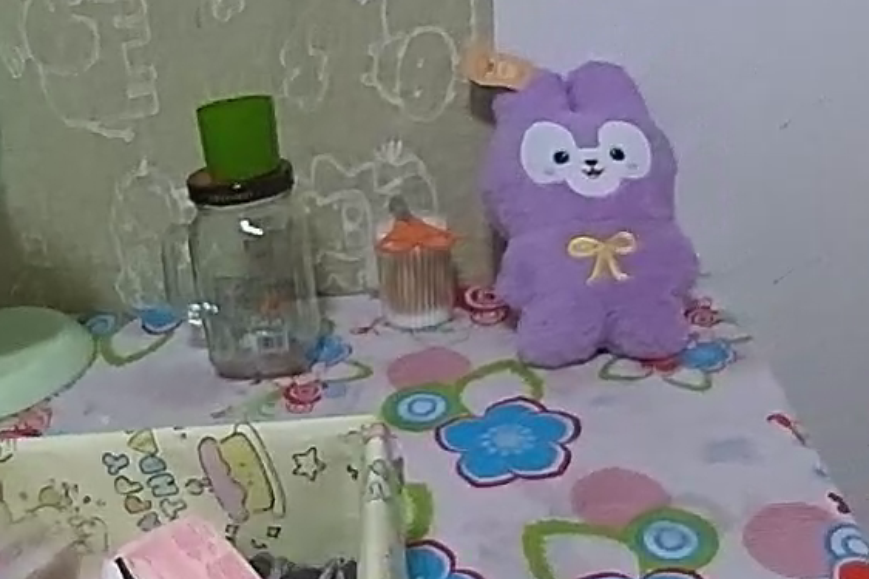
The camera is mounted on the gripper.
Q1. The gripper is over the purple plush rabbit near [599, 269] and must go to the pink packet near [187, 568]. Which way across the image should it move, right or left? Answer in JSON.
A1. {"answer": "left"}

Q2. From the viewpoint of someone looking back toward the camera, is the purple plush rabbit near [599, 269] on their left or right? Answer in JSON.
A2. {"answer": "left"}

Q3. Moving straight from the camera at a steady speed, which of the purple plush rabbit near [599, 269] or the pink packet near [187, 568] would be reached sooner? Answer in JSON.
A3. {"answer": "the pink packet"}

